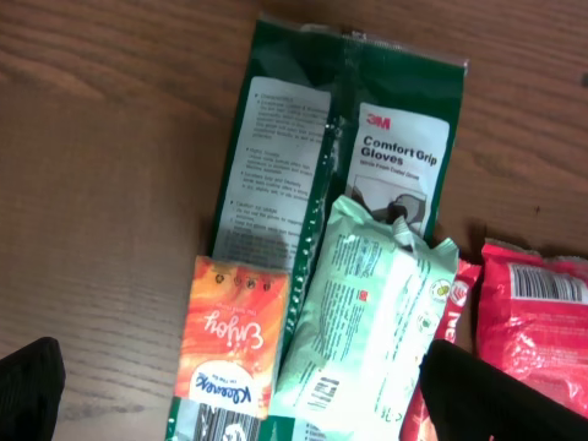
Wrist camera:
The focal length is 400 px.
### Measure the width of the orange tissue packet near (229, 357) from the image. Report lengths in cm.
5.0 cm

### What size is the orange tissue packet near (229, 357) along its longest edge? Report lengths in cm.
7.3 cm

